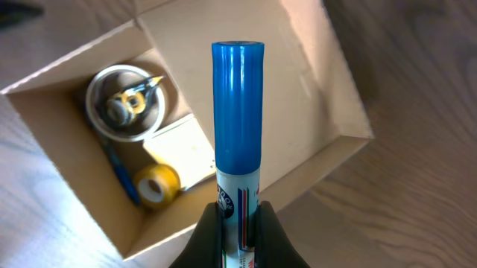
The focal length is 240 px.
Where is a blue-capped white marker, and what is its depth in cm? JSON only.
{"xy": [237, 55], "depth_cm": 6.4}
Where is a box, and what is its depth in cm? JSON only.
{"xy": [317, 130], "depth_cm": 23.5}
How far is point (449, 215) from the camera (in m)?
0.365
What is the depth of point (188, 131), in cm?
29.1
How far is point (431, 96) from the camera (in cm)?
32.5
